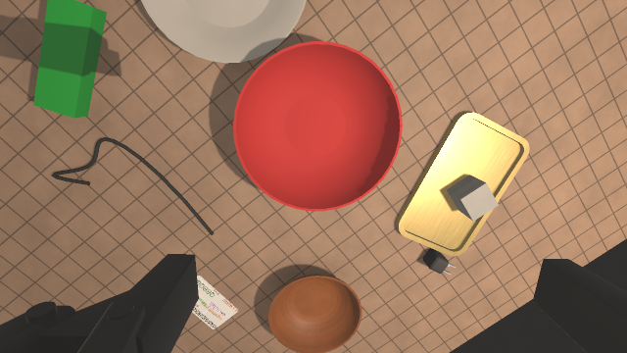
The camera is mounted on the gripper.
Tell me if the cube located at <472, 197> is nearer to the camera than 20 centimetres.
No.
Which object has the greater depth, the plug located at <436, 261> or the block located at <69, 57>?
The plug lies farther out.
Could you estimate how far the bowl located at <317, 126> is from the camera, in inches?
Approximately 16.2 inches.
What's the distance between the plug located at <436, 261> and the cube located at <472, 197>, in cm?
Estimated: 10.7 centimetres.
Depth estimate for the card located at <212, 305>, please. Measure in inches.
18.9 inches, roughly.
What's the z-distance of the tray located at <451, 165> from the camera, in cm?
It's 44.3 centimetres away.
